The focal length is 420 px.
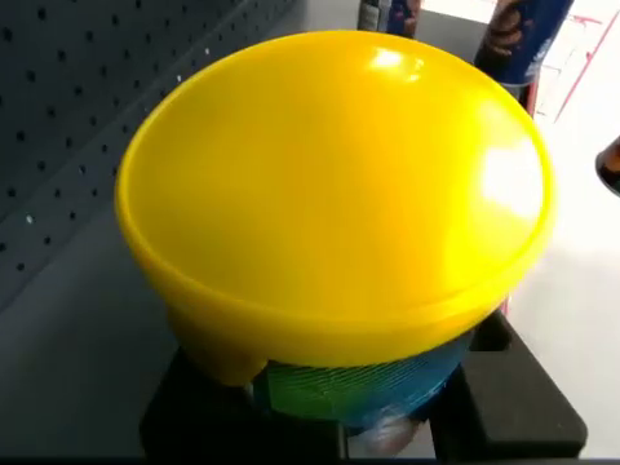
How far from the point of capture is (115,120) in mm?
306

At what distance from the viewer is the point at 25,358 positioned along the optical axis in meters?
0.253

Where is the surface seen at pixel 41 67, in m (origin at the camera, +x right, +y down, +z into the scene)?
(-0.154, -0.094, 0.238)

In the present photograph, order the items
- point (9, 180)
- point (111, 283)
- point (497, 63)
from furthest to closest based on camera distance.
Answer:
point (497, 63), point (111, 283), point (9, 180)

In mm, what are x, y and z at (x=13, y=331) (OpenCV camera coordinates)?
(-189, 63, 262)

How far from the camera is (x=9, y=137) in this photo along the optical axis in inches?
9.21

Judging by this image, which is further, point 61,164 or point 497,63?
point 497,63

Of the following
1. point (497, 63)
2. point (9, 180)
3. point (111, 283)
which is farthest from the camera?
point (497, 63)

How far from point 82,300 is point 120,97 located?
147mm

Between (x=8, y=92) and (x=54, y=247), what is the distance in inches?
4.32

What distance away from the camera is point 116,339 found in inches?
10.36

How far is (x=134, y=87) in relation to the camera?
12.37 inches

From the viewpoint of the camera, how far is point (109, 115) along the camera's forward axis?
30.0 cm

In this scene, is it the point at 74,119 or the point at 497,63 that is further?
the point at 497,63

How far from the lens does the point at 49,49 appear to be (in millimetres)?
240

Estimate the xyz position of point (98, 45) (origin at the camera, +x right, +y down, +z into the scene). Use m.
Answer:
(-0.137, -0.121, 0.271)

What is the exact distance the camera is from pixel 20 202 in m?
0.254

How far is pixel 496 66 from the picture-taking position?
0.435 m

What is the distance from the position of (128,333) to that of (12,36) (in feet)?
0.586

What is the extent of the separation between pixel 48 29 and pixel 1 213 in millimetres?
110

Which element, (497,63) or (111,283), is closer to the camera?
(111,283)

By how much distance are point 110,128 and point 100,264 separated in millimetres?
99

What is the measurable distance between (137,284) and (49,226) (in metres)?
0.070
